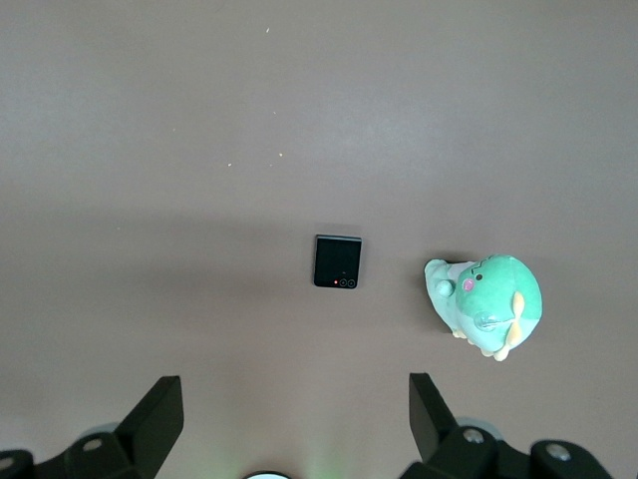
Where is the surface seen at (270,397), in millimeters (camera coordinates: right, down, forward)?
(-88, 270, 664)

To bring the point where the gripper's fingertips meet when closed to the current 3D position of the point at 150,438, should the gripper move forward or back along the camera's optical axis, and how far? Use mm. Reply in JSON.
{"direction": "back", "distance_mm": 42}

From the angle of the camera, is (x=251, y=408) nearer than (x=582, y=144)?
No

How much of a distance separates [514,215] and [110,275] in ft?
2.162

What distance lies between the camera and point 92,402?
66.3cm

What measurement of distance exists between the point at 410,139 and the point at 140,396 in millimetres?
622

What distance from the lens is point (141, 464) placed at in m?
0.118

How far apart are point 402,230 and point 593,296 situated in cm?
34.5

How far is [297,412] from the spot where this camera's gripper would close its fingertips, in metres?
0.561

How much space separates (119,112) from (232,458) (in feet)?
2.004

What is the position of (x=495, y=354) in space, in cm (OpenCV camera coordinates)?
(22.0, 14.3, 48.4)

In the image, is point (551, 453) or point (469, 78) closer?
point (551, 453)

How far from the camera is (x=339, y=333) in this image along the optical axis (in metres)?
0.645

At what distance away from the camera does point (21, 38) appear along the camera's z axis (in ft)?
1.833

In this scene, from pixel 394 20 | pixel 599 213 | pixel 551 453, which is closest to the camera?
pixel 551 453

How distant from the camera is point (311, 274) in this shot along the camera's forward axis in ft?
2.056

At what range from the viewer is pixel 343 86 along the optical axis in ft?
1.887

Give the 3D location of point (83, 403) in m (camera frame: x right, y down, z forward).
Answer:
(-0.414, 0.282, 0.663)

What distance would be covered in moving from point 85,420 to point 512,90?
0.892 metres

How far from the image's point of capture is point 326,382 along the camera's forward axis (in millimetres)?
661

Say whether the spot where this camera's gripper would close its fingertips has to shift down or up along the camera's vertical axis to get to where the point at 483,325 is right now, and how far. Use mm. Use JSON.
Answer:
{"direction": "down", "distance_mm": 44}

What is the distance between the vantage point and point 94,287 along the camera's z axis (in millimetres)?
626

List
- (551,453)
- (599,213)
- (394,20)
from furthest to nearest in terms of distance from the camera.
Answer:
1. (599,213)
2. (394,20)
3. (551,453)

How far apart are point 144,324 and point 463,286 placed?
50.4 centimetres

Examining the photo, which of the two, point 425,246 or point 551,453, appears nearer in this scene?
point 551,453

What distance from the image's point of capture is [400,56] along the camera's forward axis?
1.864 ft

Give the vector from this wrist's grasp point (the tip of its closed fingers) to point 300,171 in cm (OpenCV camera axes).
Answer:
(-2.1, -16.8, 43.3)
